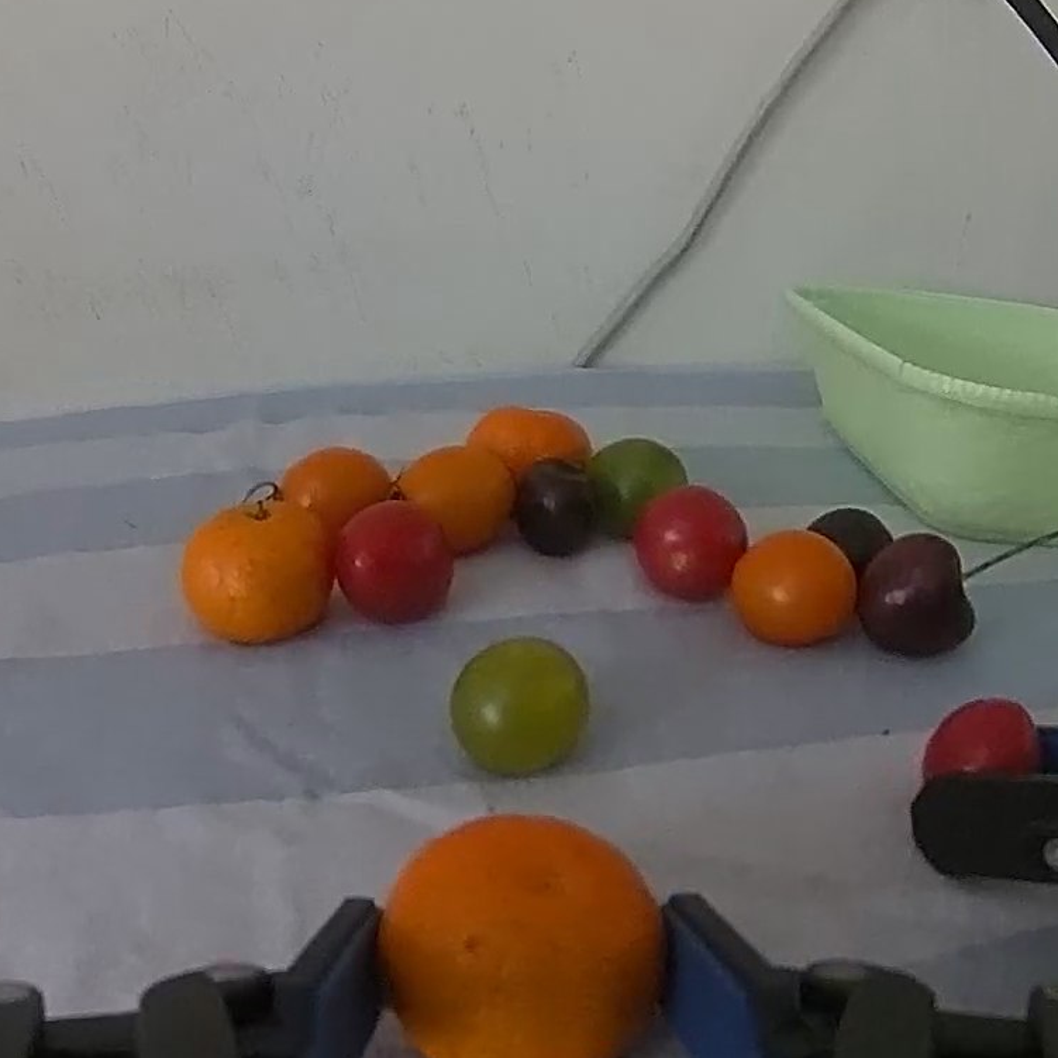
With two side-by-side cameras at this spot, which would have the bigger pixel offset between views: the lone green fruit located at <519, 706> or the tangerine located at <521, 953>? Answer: The tangerine
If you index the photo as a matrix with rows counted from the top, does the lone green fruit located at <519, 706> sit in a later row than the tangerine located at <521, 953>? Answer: No
